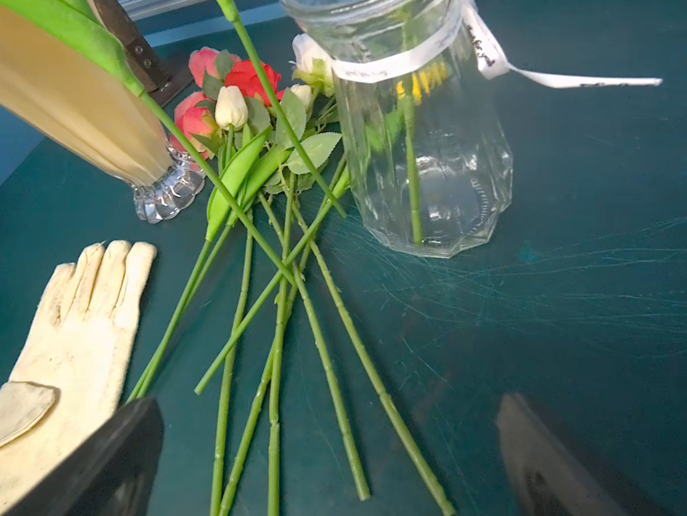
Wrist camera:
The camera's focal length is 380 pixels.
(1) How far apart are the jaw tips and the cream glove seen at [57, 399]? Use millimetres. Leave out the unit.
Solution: 334
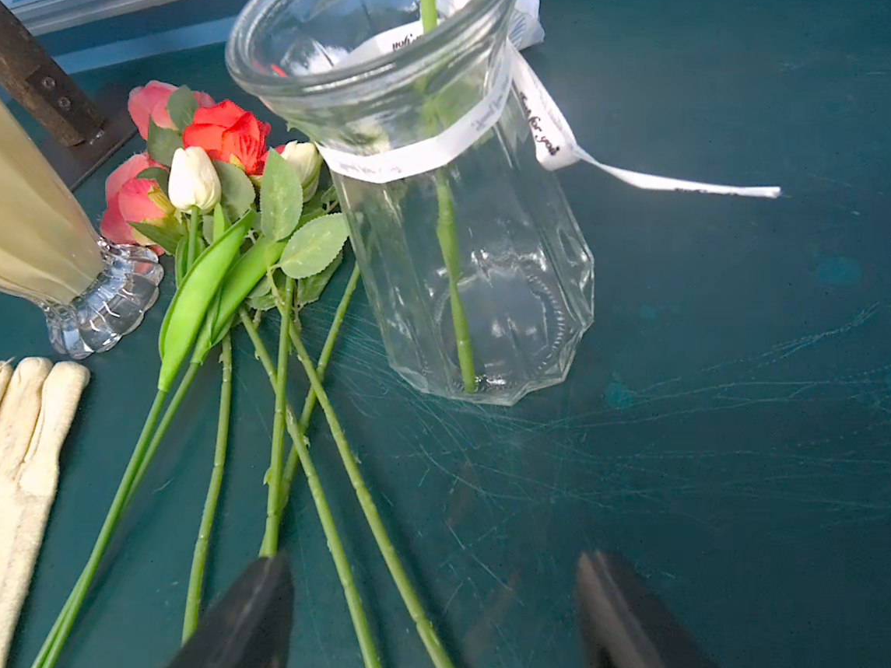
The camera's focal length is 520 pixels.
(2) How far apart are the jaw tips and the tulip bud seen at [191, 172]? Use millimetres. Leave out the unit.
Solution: 345
